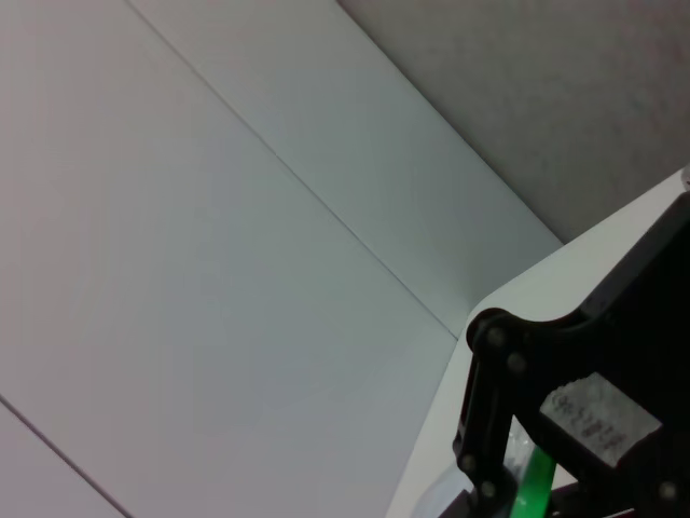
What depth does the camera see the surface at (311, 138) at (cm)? Approximately 68.5 cm
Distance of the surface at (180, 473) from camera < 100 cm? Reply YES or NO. YES
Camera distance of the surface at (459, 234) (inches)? Approximately 30.9 in
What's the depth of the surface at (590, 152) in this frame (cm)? Approximately 82.1 cm
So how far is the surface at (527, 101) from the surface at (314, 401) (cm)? Approximately 48.0 cm
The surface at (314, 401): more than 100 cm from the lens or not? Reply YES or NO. NO
